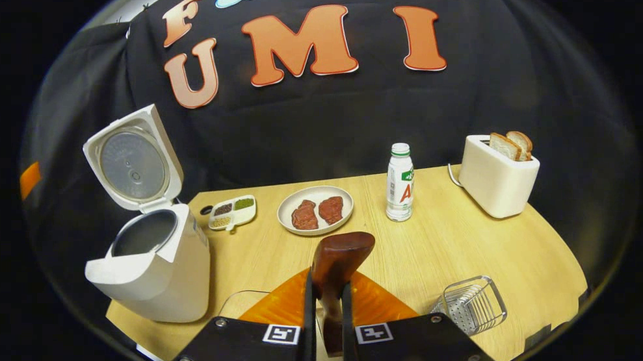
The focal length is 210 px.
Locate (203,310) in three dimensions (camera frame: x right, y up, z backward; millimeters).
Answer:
(-212, -263, -254)

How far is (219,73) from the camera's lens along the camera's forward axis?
0.564 meters

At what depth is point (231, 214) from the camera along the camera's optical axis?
606 millimetres

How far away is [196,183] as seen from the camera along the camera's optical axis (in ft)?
2.659

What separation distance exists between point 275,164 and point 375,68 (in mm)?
523

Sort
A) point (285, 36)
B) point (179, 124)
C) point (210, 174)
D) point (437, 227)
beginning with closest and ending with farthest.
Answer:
point (437, 227) → point (285, 36) → point (179, 124) → point (210, 174)

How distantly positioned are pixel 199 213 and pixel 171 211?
34.5cm

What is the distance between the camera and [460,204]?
44.6 cm

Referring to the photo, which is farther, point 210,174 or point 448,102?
point 210,174

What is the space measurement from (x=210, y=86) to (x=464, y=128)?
3.076 ft

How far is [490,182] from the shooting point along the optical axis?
13.97 inches

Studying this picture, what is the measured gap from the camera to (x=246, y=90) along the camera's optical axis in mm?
611

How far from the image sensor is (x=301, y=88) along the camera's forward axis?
0.609 m

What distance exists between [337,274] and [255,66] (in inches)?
27.77

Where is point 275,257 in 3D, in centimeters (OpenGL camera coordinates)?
(-10.1, -19.4, -42.7)

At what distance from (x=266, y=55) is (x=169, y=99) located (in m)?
0.430

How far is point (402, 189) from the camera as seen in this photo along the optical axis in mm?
412

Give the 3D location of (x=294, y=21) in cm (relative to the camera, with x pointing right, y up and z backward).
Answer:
(-8.8, 57.7, -47.0)

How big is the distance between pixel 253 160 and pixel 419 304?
729 millimetres

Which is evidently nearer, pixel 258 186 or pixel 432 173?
pixel 432 173

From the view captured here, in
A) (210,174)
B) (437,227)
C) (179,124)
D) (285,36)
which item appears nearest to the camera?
(437,227)

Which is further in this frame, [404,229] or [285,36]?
[285,36]

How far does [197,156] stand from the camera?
742 mm
